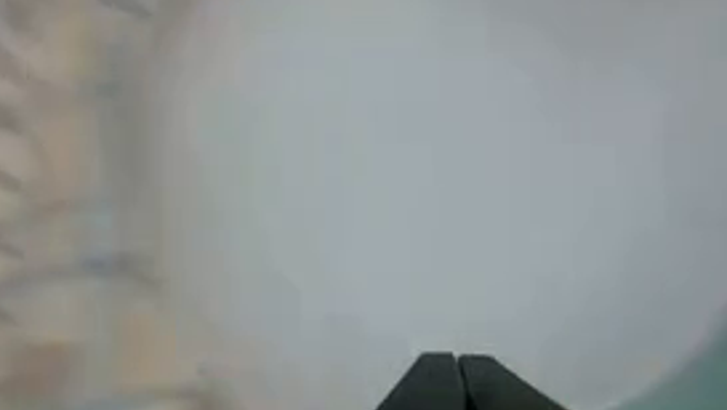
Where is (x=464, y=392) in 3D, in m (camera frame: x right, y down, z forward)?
(0.011, 0.020, 0.091)

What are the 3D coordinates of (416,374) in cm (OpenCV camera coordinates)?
(0.6, 1.9, 9.7)

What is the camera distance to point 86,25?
51.4 cm

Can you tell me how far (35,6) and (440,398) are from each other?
1.683 feet

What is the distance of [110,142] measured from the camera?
1.514 ft

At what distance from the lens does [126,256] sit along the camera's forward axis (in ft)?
1.377

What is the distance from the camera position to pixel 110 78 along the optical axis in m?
0.486

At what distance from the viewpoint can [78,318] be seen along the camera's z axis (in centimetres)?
40.9

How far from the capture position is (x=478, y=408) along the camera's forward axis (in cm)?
8.7

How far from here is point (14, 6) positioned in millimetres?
541

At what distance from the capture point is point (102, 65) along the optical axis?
493 mm

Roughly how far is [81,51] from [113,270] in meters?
0.153

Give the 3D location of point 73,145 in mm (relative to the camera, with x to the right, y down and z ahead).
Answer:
(-156, -32, 468)

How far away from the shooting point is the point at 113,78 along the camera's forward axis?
48.5 cm
